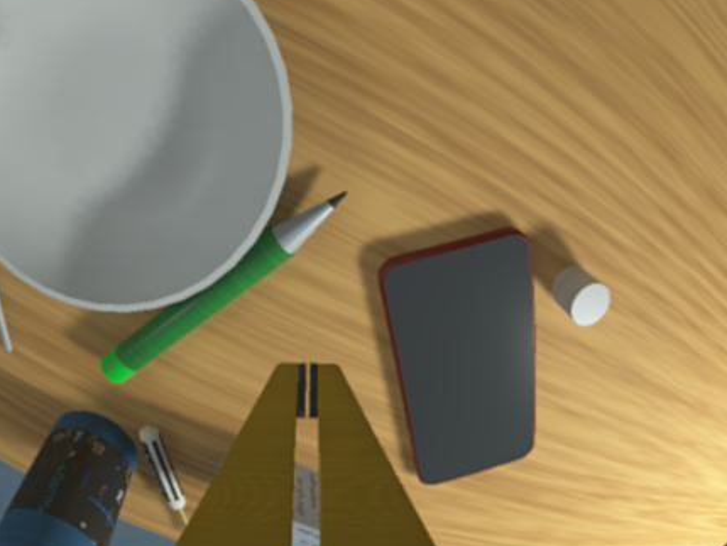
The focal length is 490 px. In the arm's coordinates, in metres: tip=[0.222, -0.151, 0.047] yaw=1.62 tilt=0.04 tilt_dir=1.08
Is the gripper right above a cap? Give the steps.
Cap: pixel (580, 294)
Going straight down, the gripper lands at: (302, 246)
Offset right in the picture ≈ 0.124 m
Offset up in the picture ≈ -0.017 m
Picture right, in the arm's axes = (cos(yaw), sin(yaw)) = (cos(1.62), sin(1.62)) = (-0.049, 0.999)
Picture up, in the arm's axes = (-sin(yaw), cos(yaw)) = (-0.999, -0.049)
Move = offset right × picture right + offset up × picture up = 0.124 × (-0.049, 0.999) + (-0.017) × (-0.999, -0.049) = (0.011, 0.125) m
Goal = tip + move = (0.222, -0.151) + (0.011, 0.125) = (0.233, -0.026) m
Length of the move = √(0.011² + 0.125²) = 0.125 m
Lined up (within 0.02 m)? 0.125 ≥ 0.02, so no
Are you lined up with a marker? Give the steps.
Marker: pixel (213, 296)
Going straight down, the gripper lands at: (302, 246)
Offset right in the picture ≈ -0.037 m
Offset up in the picture ≈ -0.017 m
Picture right, in the arm's axes = (cos(yaw), sin(yaw)) = (cos(1.62), sin(1.62)) = (-0.049, 0.999)
Picture up, in the arm's axes = (-sin(yaw), cos(yaw)) = (-0.999, -0.049)
Move = offset right × picture right + offset up × picture up = -0.037 × (-0.049, 0.999) + (-0.017) × (-0.999, -0.049) = (0.019, -0.036) m
Goal = tip + move = (0.222, -0.151) + (0.019, -0.036) = (0.241, -0.187) m
Length of the move = √(0.019² + (-0.036)²) = 0.041 m
Lined up (within 0.02 m)? 0.041 ≥ 0.02, so no
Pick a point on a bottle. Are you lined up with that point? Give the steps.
Bottle: pixel (61, 519)
Going straight down, the gripper lands at: (302, 246)
Offset right in the picture ≈ -0.106 m
Offset up in the picture ≈ -0.101 m
Picture right, in the arm's axes = (cos(yaw), sin(yaw)) = (cos(1.62), sin(1.62)) = (-0.049, 0.999)
Picture up, in the arm's axes = (-sin(yaw), cos(yaw)) = (-0.999, -0.049)
Move = offset right × picture right + offset up × picture up = -0.106 × (-0.049, 0.999) + (-0.101) × (-0.999, -0.049) = (0.106, -0.101) m
Goal = tip + move = (0.222, -0.151) + (0.106, -0.101) = (0.328, -0.252) m
Length of the move = √(0.106² + (-0.101)²) = 0.146 m
Lined up (within 0.02 m)? 0.146 ≥ 0.02, so no
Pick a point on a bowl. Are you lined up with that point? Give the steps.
Bowl: pixel (115, 120)
Going straight down, the gripper lands at: (302, 246)
Offset right in the picture ≈ -0.076 m
Offset up in the picture ≈ 0.054 m
Picture right, in the arm's axes = (cos(yaw), sin(yaw)) = (cos(1.62), sin(1.62)) = (-0.049, 0.999)
Picture up, in the arm's axes = (-sin(yaw), cos(yaw)) = (-0.999, -0.049)
Move = offset right × picture right + offset up × picture up = -0.076 × (-0.049, 0.999) + 0.054 × (-0.999, -0.049) = (-0.050, -0.079) m
Goal = tip + move = (0.222, -0.151) + (-0.050, -0.079) = (0.172, -0.230) m
Length of the move = √((-0.050)² + (-0.079)²) = 0.093 m
Lined up (within 0.02 m)? 0.093 ≥ 0.02, so no
